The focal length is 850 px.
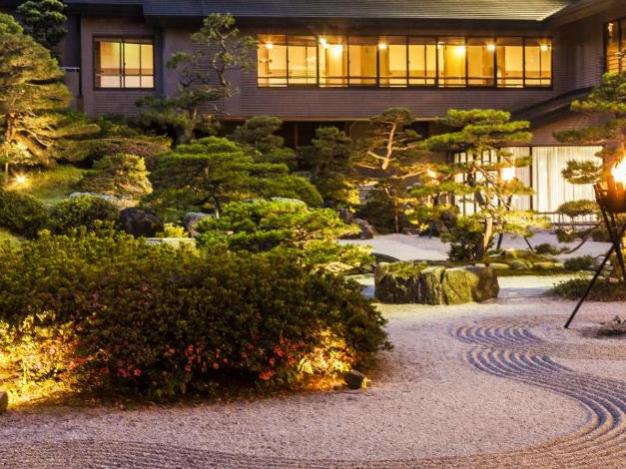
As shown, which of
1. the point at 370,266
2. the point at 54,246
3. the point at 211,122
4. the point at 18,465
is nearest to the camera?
the point at 18,465

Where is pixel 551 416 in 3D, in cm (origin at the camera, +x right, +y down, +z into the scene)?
(176, 135, 647)

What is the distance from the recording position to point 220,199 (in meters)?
17.6

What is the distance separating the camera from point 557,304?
1215 cm

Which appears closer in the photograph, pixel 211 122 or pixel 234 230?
pixel 234 230

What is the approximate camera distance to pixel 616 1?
26.8m

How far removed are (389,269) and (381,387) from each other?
18.3ft

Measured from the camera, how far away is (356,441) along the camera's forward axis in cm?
584

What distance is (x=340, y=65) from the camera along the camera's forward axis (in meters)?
31.6

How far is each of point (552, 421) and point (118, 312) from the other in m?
3.46

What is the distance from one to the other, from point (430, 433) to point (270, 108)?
25423 millimetres

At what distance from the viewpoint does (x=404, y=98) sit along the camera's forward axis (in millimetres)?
31260

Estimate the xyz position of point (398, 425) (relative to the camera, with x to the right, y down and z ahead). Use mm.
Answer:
(615, 1371, 6241)

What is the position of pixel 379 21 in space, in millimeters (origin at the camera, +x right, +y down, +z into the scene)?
(2401, -7653, 30402)

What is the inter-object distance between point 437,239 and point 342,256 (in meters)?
12.5

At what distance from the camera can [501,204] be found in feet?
53.3

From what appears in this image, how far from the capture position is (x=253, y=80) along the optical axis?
30.5 meters

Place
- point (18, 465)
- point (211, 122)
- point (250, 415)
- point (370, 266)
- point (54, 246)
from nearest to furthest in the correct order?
point (18, 465) → point (250, 415) → point (54, 246) → point (370, 266) → point (211, 122)

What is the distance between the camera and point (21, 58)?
71.6 ft

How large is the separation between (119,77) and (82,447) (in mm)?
27248

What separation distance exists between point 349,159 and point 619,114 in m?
11.0

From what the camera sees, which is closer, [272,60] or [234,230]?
[234,230]
